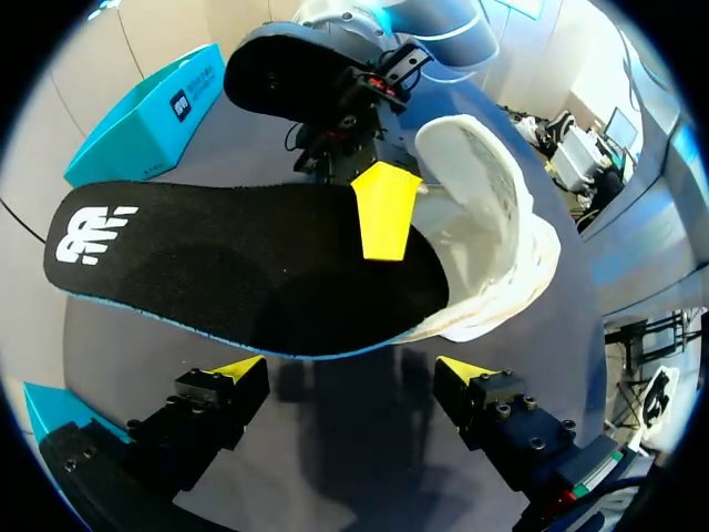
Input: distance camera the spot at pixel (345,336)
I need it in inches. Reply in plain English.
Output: In this image, the depth of the spot at pixel (345,336) is roughly 3.6 in.
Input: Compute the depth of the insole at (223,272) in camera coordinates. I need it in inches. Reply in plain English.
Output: The insole at (223,272) appears at a camera distance of 2.8 in.
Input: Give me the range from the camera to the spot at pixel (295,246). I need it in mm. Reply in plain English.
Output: Seen from the camera, the spot at pixel (295,246) lies at a depth of 86 mm.
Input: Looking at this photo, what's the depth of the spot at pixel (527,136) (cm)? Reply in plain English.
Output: The spot at pixel (527,136) is at a depth of 144.4 cm.
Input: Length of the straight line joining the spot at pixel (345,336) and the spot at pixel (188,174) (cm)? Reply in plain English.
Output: The real-world distance between the spot at pixel (345,336) and the spot at pixel (188,174) is approximately 35.0 cm.
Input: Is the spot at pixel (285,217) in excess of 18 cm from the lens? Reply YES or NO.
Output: NO
